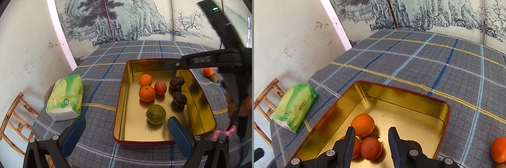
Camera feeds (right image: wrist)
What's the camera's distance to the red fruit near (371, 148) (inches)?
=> 6.1 inches.
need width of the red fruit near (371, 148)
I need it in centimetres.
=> 3.0 centimetres.
